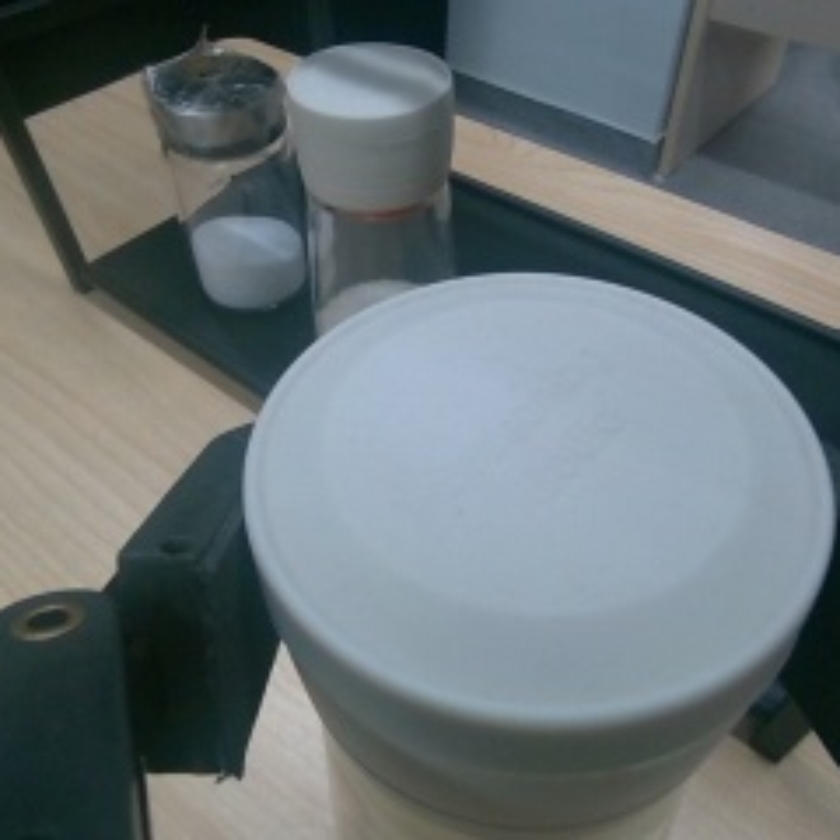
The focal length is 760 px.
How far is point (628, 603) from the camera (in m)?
0.07
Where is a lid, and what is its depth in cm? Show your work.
Position in the image: (540, 474)
Edge pixels: (253, 556), (831, 556)
Size in the image = 831 − 253 = 578 px
Real size ≈ 5.3 cm
Depth = focal length × real size ÷ size in the image = 760 × 5.3 ÷ 578 = 7.0 cm
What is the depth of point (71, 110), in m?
0.61
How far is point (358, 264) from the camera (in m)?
0.29
